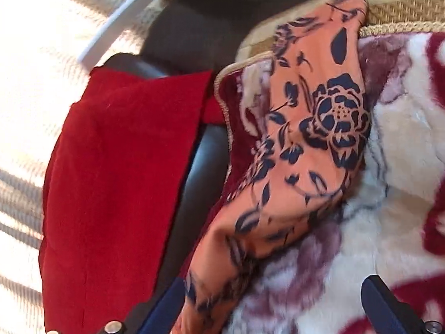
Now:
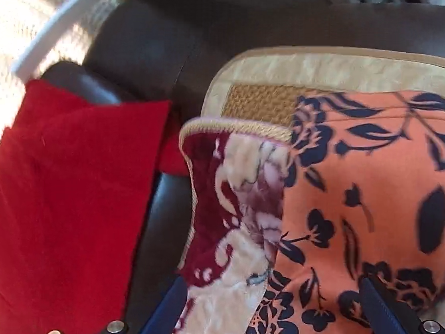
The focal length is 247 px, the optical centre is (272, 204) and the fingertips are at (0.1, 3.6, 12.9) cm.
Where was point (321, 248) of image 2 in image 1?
[294, 107]
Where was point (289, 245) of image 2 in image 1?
[276, 113]
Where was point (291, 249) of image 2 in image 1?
[277, 115]
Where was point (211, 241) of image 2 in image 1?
[240, 170]
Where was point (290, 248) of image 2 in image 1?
[276, 115]
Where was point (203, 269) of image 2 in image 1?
[233, 193]
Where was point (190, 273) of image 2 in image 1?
[225, 200]
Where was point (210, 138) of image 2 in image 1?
[235, 78]
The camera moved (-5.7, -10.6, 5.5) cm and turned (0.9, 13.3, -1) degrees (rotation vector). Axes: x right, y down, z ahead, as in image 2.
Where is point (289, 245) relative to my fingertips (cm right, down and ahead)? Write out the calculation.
Same point in image 1: (276, 113)
Lens distortion: small
Corrected for the turn = (276, 113) rotated by (-0.9, -13.3, 1) degrees = (220, 115)
Shift in y = 115 - 245 = -130 px
Pixels from centre = 115 - 204 = -89 px
Depth = (focal length * move down - pixels from centre * move ahead) / shift = (247 * (-10.6) - (-89) * 5.5) / (-130) = (-2618.2 - (-489.5)) / (-130) = -2128.7 / (-130) = 16.4 cm
Right of the camera = (x - centre x) * depth / focal length = (289 - 272) * 16.4 / 247 = 1.1 cm
Down from the camera = (y - centre y) * depth / focal length = (245 - 204) * 16.4 / 247 = 2.7 cm
From the fingertips = (right, down, depth) - fingertips = (1.1, 2.7, 16.4) - (0.1, 3.6, 12.9) = (1.0, -0.9, 3.5) cm
Would closing now pinch that exact spot? no
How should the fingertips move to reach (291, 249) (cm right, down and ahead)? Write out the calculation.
Same point in image 1: (277, 115)
Lens distortion: small
Corrected for the turn = (277, 115) rotated by (-0.9, -13.3, 1) degrees = (221, 117)
Shift in y = 117 - 249 = -132 px
Pixels from centre = 117 - 204 = -87 px
Depth = (focal length * move down - pixels from centre * move ahead) / shift = (247 * (-10.6) - (-87) * 5.5) / (-132) = (-2618.2 - (-478.5)) / (-132) = -2139.7 / (-132) = 16.2 cm
Right of the camera = (x - centre x) * depth / focal length = (291 - 272) * 16.2 / 247 = 1.2 cm
Down from the camera = (y - centre y) * depth / focal length = (249 - 204) * 16.2 / 247 = 3.0 cm
From the fingertips = (right, down, depth) - fingertips = (1.2, 3.0, 16.2) - (0.1, 3.6, 12.9) = (1.1, -0.6, 3.3) cm
Would closing now pinch that exact spot? no
